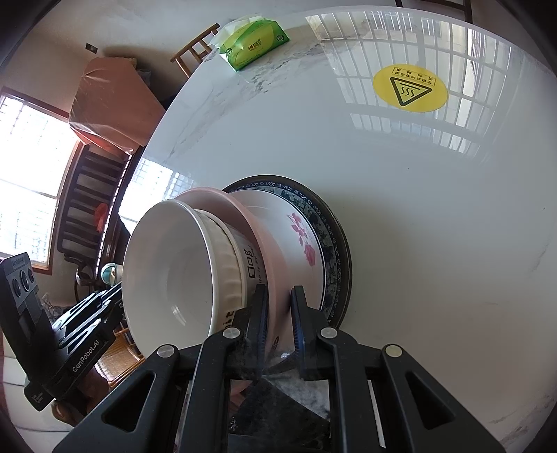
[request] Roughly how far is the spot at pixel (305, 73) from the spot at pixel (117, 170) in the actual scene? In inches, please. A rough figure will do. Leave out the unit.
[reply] 103
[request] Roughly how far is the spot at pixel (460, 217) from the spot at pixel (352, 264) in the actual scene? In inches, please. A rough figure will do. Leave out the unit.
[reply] 5
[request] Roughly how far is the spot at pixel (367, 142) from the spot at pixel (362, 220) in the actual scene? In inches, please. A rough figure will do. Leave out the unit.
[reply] 3
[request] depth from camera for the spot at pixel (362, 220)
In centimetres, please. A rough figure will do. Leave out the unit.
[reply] 19
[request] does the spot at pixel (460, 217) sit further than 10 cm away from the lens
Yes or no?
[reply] Yes
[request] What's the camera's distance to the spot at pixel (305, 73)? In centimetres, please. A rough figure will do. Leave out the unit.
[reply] 26
